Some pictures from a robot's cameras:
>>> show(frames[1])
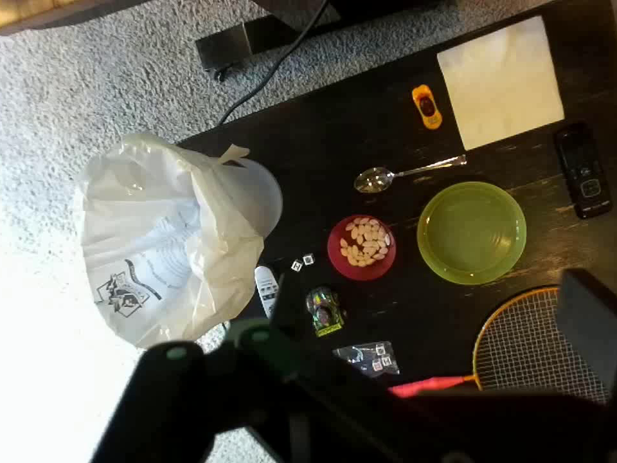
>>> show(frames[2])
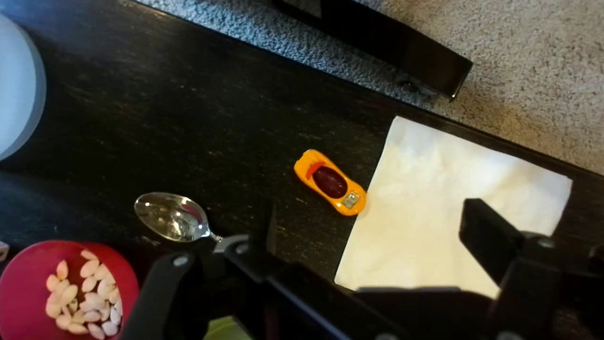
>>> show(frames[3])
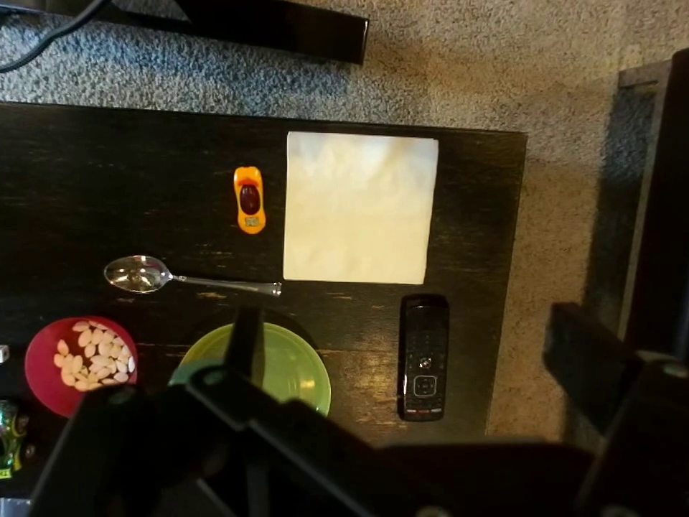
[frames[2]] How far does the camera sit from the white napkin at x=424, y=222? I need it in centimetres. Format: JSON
{"estimate_cm": 31.6}
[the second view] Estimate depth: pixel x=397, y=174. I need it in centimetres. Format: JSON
{"estimate_cm": 31.6}
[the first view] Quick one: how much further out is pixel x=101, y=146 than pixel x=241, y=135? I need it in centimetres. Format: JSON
{"estimate_cm": 52.1}
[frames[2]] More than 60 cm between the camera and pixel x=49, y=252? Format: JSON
{"estimate": false}
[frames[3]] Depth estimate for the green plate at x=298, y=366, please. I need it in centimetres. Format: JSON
{"estimate_cm": 62.6}
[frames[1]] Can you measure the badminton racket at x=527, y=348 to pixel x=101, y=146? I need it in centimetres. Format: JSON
{"estimate_cm": 121.8}
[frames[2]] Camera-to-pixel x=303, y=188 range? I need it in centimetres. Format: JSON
{"estimate_cm": 32.4}
